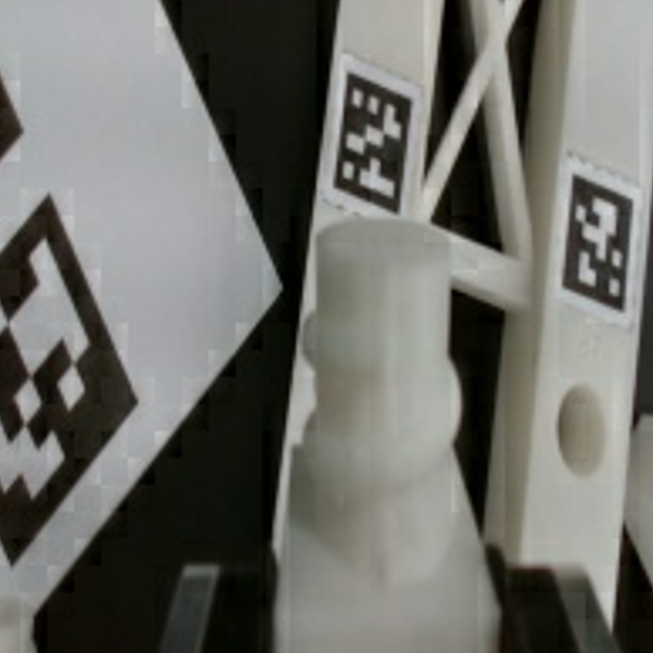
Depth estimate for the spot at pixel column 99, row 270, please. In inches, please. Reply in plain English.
About 7.0 inches.
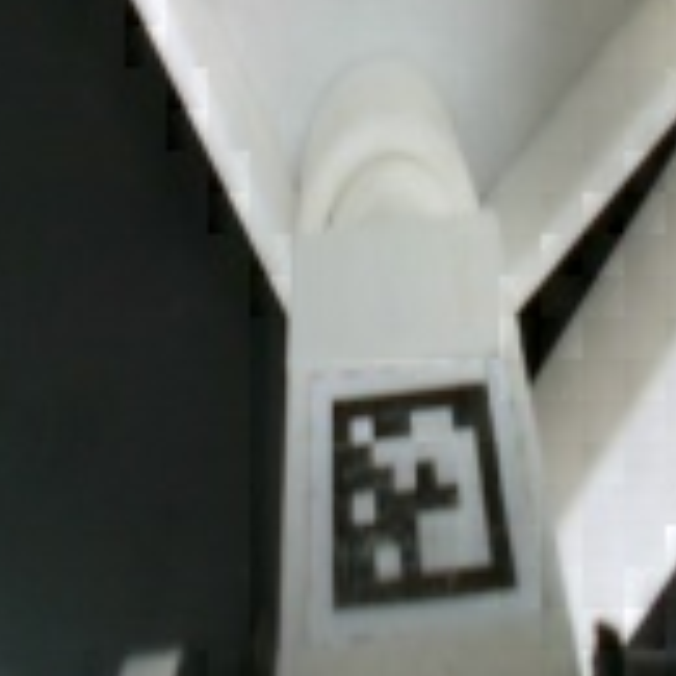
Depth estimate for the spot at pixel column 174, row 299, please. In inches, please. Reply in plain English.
About 6.8 inches.
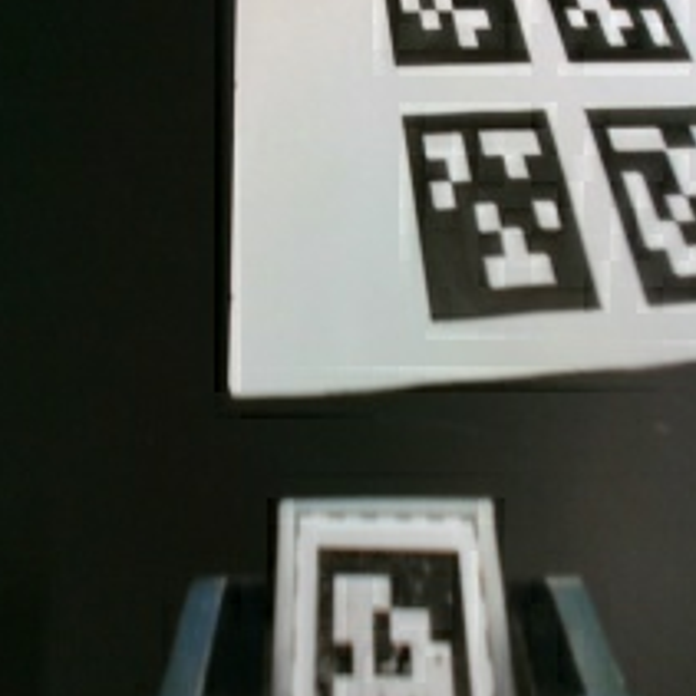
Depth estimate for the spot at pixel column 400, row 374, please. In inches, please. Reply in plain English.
About 5.1 inches.
